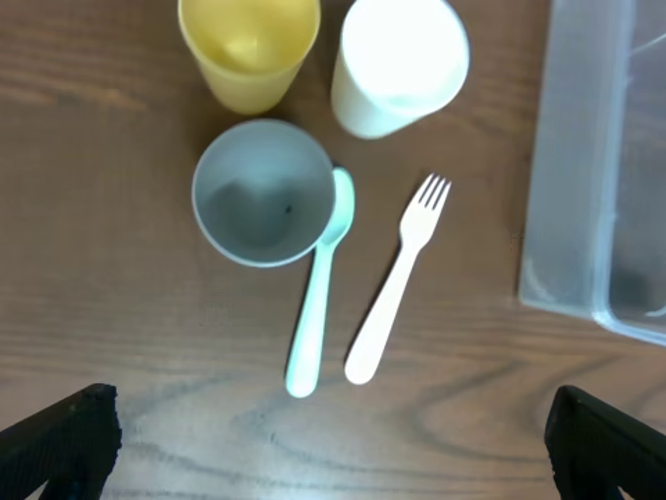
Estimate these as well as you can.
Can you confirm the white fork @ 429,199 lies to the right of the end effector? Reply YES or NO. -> YES
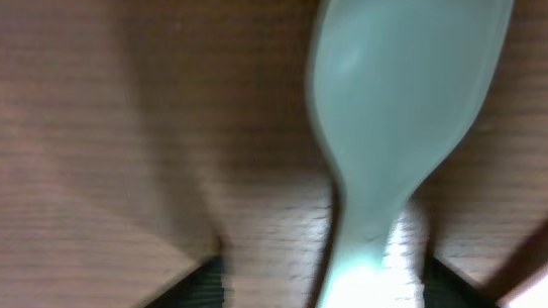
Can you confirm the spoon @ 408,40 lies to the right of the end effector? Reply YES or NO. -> YES
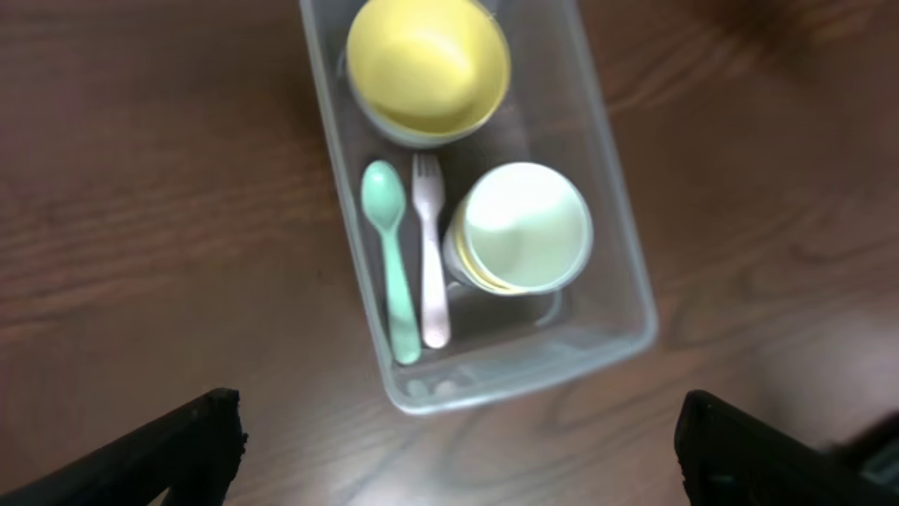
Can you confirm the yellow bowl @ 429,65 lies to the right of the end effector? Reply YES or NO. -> NO
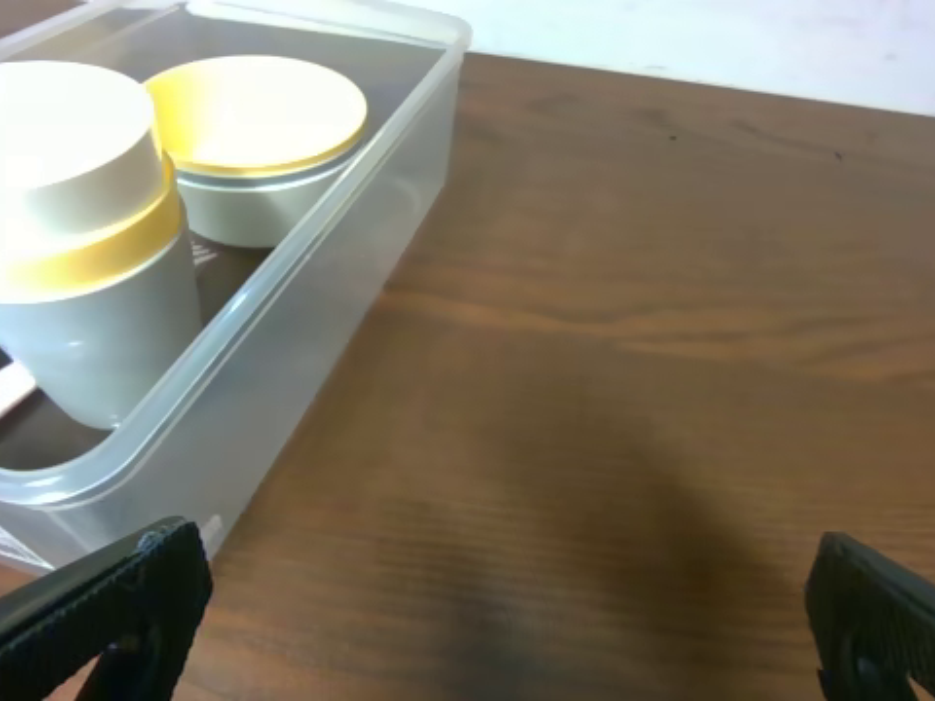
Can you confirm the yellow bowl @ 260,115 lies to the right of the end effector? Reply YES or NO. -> NO
